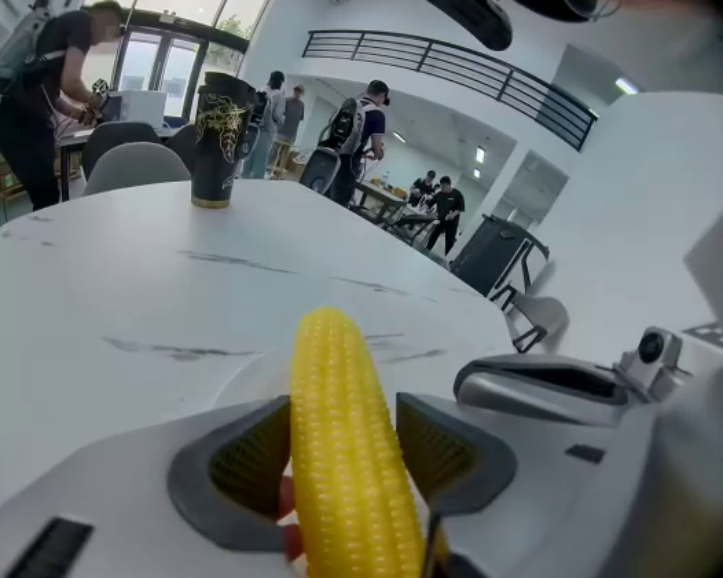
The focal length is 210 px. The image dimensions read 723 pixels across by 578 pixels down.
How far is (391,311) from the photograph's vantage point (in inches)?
10.43

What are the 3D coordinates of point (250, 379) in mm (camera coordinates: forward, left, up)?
(124, 76, -63)

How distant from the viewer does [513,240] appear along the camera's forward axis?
171.3 cm

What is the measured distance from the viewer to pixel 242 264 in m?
0.21

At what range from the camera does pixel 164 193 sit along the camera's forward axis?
0.25 meters

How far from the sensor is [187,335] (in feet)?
0.41

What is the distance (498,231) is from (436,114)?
309.6 centimetres

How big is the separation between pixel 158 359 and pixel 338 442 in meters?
0.13

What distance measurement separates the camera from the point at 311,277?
0.817 ft

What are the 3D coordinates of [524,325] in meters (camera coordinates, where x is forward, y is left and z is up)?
(1.624, -1.477, -0.322)

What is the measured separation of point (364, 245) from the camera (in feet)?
1.32

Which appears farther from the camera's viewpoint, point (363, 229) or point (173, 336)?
point (363, 229)

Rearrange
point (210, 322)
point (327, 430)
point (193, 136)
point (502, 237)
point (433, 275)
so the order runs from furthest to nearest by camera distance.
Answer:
point (502, 237) > point (193, 136) > point (433, 275) > point (210, 322) > point (327, 430)

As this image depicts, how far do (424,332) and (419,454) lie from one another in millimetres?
191

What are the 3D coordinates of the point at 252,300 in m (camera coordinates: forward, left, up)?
(0.179, 0.103, -0.011)

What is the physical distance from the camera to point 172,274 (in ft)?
0.51

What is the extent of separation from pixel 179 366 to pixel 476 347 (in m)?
0.35

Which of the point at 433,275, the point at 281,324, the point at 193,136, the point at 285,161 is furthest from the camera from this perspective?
the point at 285,161

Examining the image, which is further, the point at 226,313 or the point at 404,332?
the point at 404,332

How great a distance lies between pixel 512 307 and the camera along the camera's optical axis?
5.629 ft

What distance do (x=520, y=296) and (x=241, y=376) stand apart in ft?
6.22

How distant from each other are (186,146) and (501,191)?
379.8 cm

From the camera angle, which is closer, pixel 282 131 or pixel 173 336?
pixel 173 336
